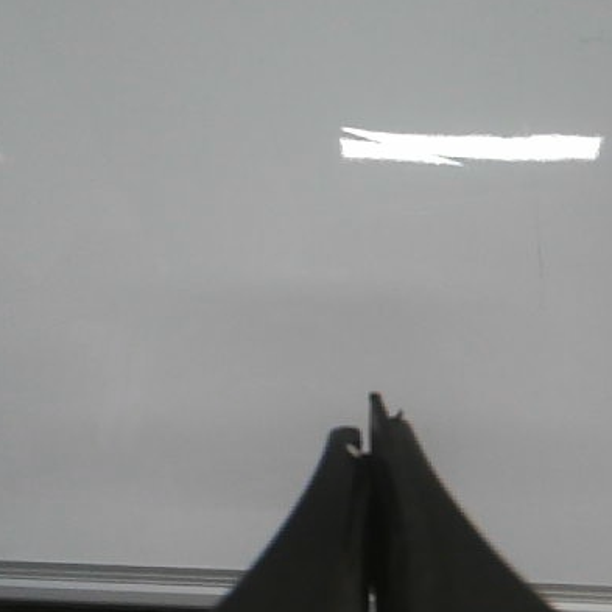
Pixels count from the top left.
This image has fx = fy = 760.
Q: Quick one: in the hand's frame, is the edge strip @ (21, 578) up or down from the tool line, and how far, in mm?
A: down: 201 mm
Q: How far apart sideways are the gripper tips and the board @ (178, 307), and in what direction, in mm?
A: left: 89 mm
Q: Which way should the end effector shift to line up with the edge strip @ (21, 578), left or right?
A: left
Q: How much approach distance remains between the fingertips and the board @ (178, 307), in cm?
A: 23.0 cm
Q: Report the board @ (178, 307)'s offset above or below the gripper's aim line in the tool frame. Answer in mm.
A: down: 69 mm
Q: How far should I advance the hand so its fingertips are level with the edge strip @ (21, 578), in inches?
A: 8.0 in
